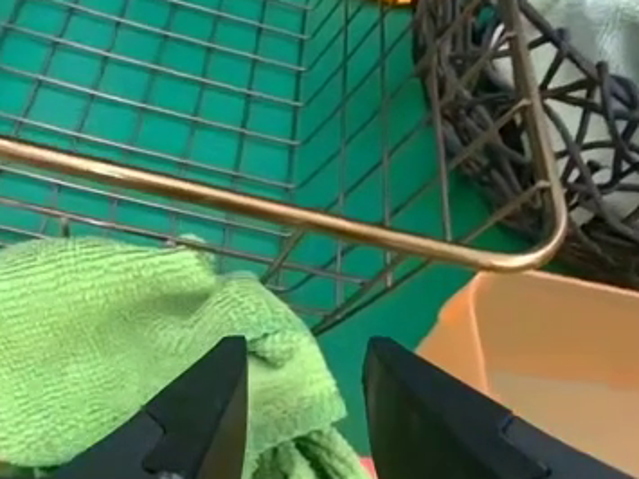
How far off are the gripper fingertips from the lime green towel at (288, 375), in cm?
1.1 cm

